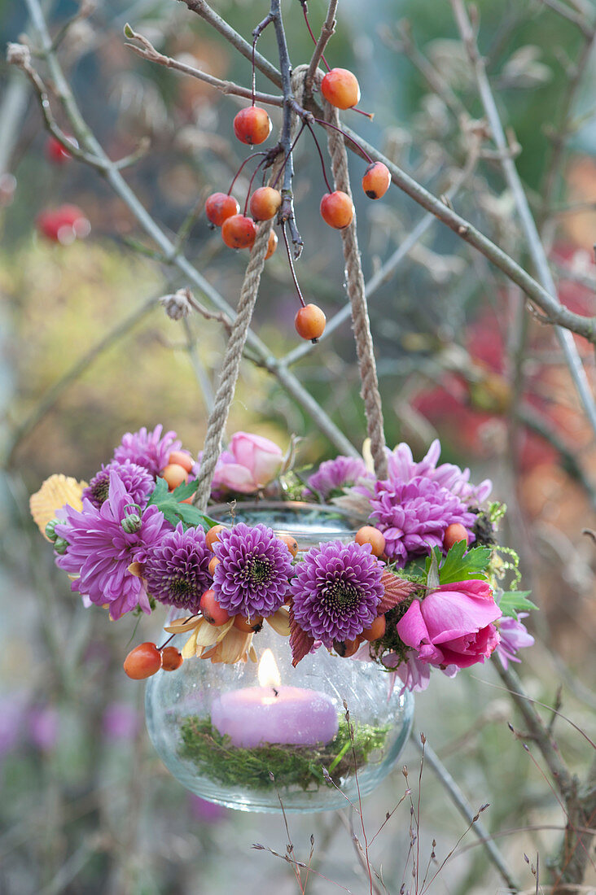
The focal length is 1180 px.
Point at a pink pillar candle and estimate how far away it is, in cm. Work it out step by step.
Pixel: (275, 716)
Endpoints: (212, 714), (337, 718)
Size in pixels = sqrt((337 - 212)^2 + (718 - 714)^2) = 125 px
True size ≈ 5.4 cm
Distance from the camera = focal length * true size / size in pixels = 1180 * 5.4 / 125 = 51.0 cm
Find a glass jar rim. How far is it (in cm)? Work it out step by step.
Pixel: (296, 510)
Endpoints: (209, 507), (365, 522)
Size in pixels = sqrt((365 - 209)^2 + (522 - 507)^2) = 157 px
True size ≈ 7.7 cm
Distance from the camera = focal length * true size / size in pixels = 1180 * 7.7 / 157 = 57.9 cm
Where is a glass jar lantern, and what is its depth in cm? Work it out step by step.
Pixel: (279, 708)
Endpoints: (256, 810), (330, 507)
Size in pixels = sqrt((330 - 256)^2 + (810 - 507)^2) = 312 px
True size ≈ 13.8 cm
Distance from the camera = focal length * true size / size in pixels = 1180 * 13.8 / 312 = 52.2 cm
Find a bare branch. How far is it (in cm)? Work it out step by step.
Pixel: (193, 71)
Endpoints: (124, 33), (282, 105)
Size in pixels = sqrt((282 - 124)^2 + (105 - 33)^2) = 174 px
True size ≈ 7.4 cm
Distance from the camera = focal length * true size / size in pixels = 1180 * 7.4 / 174 = 50.2 cm
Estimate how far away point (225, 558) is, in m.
0.487
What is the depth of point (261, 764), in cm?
50.9
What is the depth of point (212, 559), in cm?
50.1
